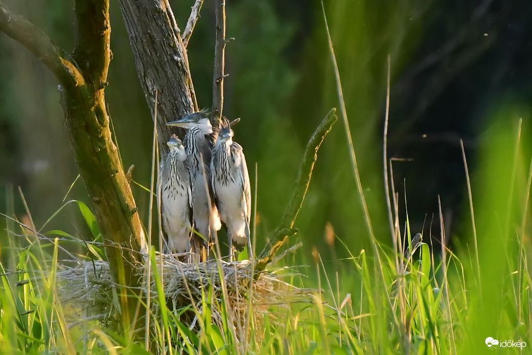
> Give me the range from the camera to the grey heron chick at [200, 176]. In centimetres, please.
About 337.1 cm.
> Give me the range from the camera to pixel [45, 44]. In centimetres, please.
About 197.2 cm.
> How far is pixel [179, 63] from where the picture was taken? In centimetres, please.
About 291.7 cm.
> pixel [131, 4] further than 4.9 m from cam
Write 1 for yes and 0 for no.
0
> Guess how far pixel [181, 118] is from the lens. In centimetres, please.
About 302.4 cm.
